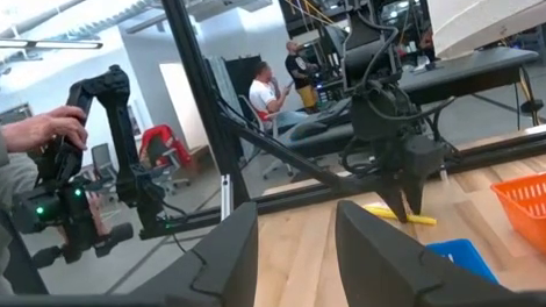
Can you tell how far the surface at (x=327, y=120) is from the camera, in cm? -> Around 123.2 cm.
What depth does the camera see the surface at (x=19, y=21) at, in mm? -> Around 4122 mm.
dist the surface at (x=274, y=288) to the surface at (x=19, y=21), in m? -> Around 4.891 m.
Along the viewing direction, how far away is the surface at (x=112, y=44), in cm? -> Around 482.0 cm.
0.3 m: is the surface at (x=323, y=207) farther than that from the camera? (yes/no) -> Yes.
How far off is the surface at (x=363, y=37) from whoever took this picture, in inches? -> Around 22.7 in.
